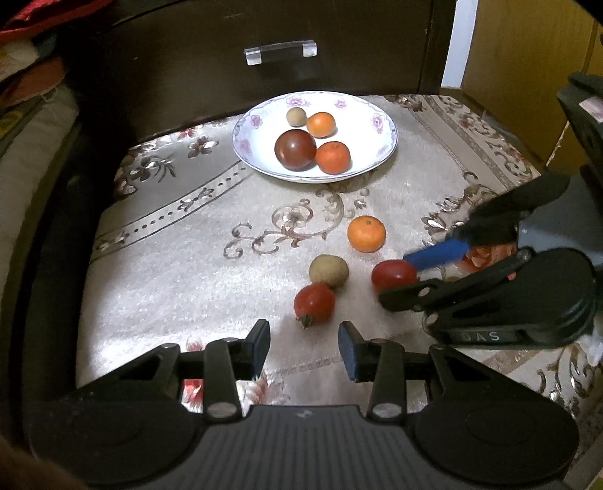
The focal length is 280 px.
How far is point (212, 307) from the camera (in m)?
0.208
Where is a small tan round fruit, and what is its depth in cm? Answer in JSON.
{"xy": [329, 269], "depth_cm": 20.2}
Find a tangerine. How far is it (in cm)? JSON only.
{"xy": [365, 230], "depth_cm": 21.7}
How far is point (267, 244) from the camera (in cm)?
23.8
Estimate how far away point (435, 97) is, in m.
0.365
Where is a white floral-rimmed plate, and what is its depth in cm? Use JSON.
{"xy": [365, 128], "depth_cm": 30.5}
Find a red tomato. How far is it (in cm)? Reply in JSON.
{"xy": [390, 274], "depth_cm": 19.4}
